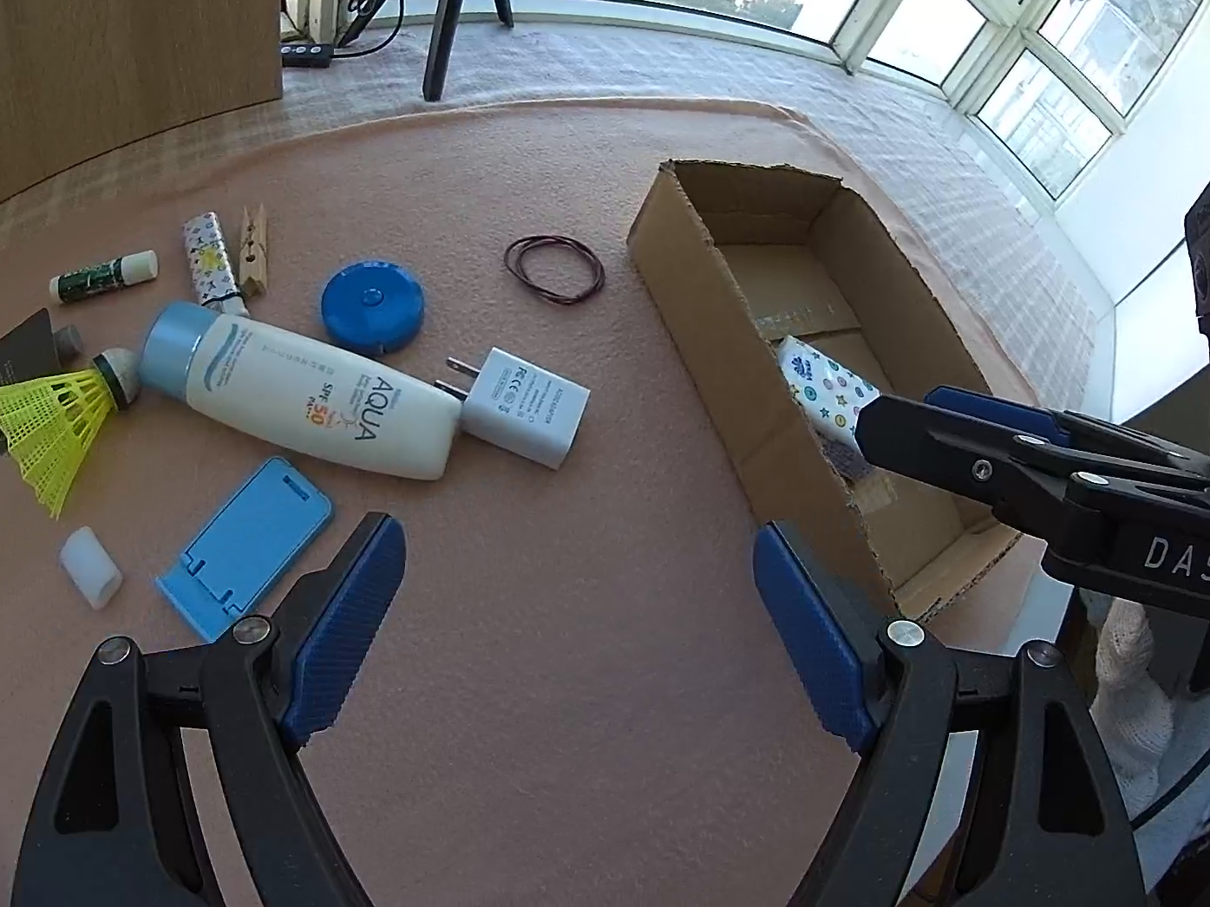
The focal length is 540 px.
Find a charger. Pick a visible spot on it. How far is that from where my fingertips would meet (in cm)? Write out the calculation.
Where the fingertips would meet: at (578, 520), depth ≈ 13.1 cm
Charger: at (522, 407), depth ≈ 21.6 cm
Forward = object depth - fingertip depth = 21.6 - 13.1 = 8.5 cm
Right of the fingertips ≈ -2.2 cm
Down from the fingertips ≈ -2.4 cm
Total distance = √(forward² + right² + down²) = √(8.5² + (-2.2)² + (-2.4)²) = 9.1 cm
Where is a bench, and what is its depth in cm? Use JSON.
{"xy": [577, 650], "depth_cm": 19.1}
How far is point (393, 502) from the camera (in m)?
0.20
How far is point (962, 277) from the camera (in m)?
0.48
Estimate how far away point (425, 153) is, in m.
0.32
